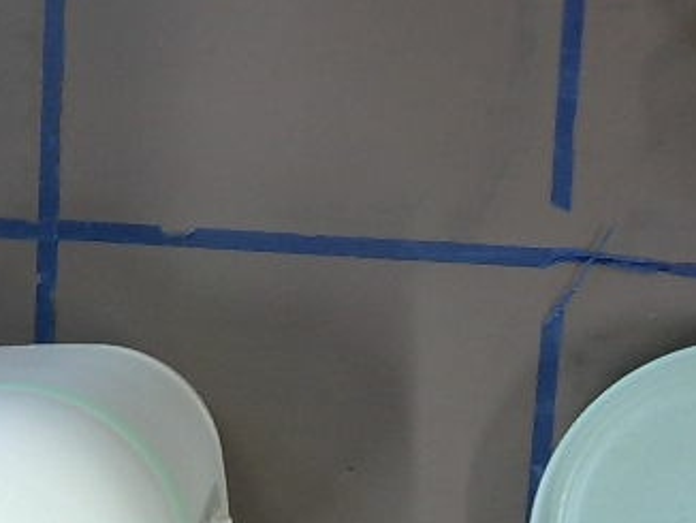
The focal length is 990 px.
The photo places the spot at (103, 489) at a depth of 0.30 meters.
Between the spot at (509, 88) and the spot at (167, 417), the one more in the foreground is the spot at (167, 417).
Straight-line distance, the spot at (460, 54) to the spot at (639, 462): 0.21 meters.
From the lens, the spot at (460, 54) is about 0.47 meters away.
The distance from the camera to the spot at (67, 455) is 0.30 meters.
